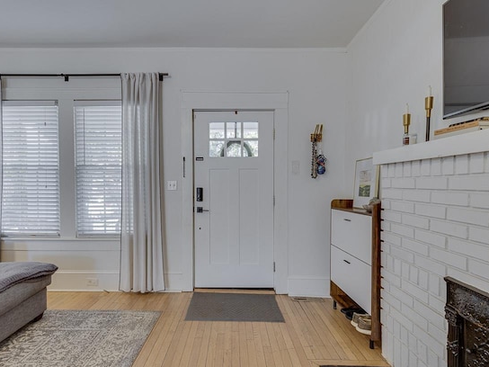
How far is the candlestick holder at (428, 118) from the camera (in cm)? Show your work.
Opposite edges: (429, 95), (425, 141)
Real size parallel to the image plane ~ 27.0 cm
Size in the image = sqrt((429 - 425)**2 + (141 - 95)**2) = 46 px
Focal length ~ 300 px
Distance = focal length * real size / size in the image = 300 * 27.0 / 46 = 176.1 cm
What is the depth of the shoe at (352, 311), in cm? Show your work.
Opposite edges: (342, 309), (367, 312)
Real size parallel to the image plane ~ 21.6 cm
Size in the image = sqrt((367 - 342)**2 + (312 - 309)**2) = 25 px
Distance = focal length * real size / size in the image = 300 * 21.6 / 25 = 259.2 cm
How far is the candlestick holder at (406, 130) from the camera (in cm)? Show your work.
Opposite edges: (406, 112), (406, 145)
Real size parallel to the image plane ~ 21.8 cm
Size in the image = 145 - 112 = 33 px
Distance = focal length * real size / size in the image = 300 * 21.8 / 33 = 198.2 cm
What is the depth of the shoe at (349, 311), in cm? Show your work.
Opposite edges: (341, 312), (361, 309)
Real size parallel to the image plane ~ 17.6 cm
Size in the image = sqrt((361 - 341)**2 + (312 - 309)**2) = 20 px
Distance = focal length * real size / size in the image = 300 * 17.6 / 20 = 264.0 cm
